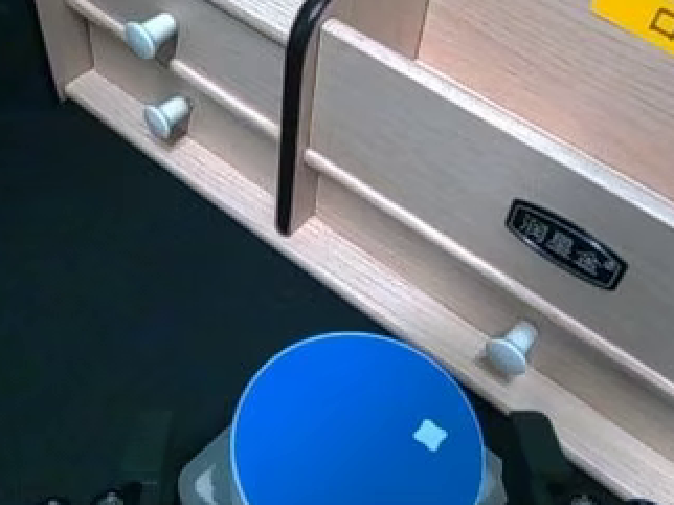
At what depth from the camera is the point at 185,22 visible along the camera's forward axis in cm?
24.3

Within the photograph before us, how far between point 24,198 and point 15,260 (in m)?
0.026

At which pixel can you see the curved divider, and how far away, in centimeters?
(315, 72), 21.7 centimeters

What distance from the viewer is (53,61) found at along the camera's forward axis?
0.950 ft

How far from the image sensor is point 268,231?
272 millimetres

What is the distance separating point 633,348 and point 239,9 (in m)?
0.134

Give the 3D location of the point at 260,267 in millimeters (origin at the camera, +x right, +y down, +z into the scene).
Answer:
(-25, 4, 267)

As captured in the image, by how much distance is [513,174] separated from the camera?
194mm

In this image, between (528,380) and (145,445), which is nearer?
(145,445)

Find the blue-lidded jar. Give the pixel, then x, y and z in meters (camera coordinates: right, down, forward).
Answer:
[356,453], at (0.004, 0.041, 0.176)

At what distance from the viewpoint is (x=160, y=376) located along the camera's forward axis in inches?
9.49

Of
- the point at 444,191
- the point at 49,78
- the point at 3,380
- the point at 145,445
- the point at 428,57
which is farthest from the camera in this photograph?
the point at 49,78

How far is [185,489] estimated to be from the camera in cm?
19.3

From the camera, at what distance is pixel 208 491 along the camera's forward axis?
18.9 centimetres

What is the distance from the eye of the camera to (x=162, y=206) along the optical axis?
0.278m

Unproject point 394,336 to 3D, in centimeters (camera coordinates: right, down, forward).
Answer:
(1.7, 2.5, 25.9)

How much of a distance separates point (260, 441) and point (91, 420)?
77 millimetres

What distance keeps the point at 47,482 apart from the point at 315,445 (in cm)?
8.7

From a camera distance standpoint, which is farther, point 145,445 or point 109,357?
point 109,357
